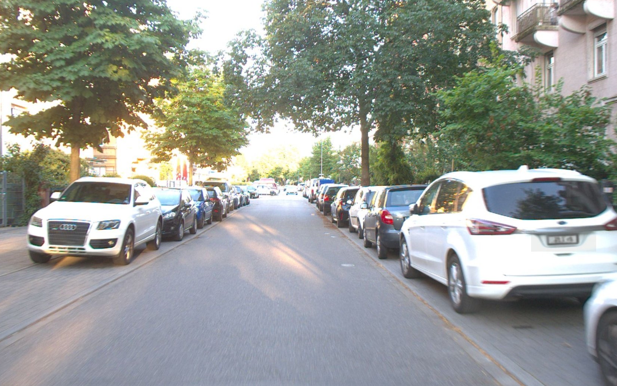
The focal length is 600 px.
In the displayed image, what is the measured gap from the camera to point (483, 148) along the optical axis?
16.0m

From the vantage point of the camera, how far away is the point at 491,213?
22.0ft

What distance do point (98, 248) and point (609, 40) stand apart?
19.1 m

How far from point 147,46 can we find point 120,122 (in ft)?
11.3

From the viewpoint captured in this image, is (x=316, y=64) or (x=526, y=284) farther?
(x=316, y=64)

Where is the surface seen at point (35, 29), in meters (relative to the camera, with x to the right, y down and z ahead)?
(-7.77, -4.43, 16.97)

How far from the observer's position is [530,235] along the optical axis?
646 cm

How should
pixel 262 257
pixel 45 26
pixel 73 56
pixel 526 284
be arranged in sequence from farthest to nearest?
pixel 45 26 > pixel 73 56 > pixel 262 257 > pixel 526 284

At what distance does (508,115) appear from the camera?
16078mm

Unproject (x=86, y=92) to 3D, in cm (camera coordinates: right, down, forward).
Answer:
(-504, -218, 1355)

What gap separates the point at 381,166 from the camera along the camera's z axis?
3266 centimetres

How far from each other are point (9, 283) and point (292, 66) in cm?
1790

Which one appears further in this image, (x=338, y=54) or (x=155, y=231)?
(x=338, y=54)

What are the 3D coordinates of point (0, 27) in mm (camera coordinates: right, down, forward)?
(-7963, -4071, 15379)

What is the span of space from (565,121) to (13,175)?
17.8 metres

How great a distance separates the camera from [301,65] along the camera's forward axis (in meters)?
26.0

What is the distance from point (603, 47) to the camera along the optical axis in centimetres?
2259

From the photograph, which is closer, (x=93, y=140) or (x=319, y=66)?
(x=93, y=140)

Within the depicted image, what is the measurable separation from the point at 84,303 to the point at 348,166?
4593cm

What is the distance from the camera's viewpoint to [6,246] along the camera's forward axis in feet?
48.3

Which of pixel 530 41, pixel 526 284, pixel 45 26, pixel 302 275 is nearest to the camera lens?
pixel 526 284

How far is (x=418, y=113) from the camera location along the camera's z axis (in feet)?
86.8

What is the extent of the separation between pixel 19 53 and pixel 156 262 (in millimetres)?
6185
